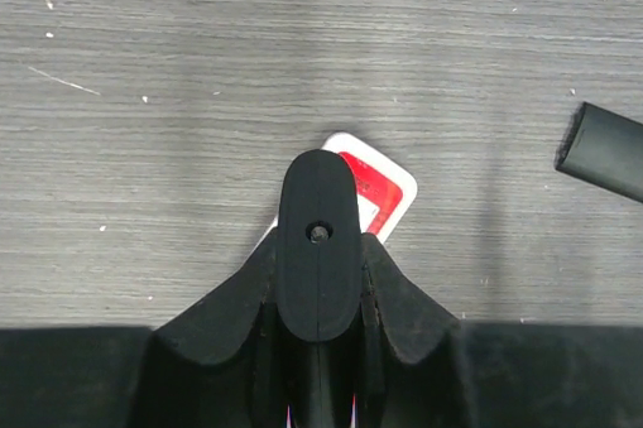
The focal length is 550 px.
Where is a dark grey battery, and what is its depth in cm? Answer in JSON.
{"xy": [622, 155], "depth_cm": 29.2}
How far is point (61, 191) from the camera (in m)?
0.285
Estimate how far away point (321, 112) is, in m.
0.286
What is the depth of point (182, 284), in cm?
29.7
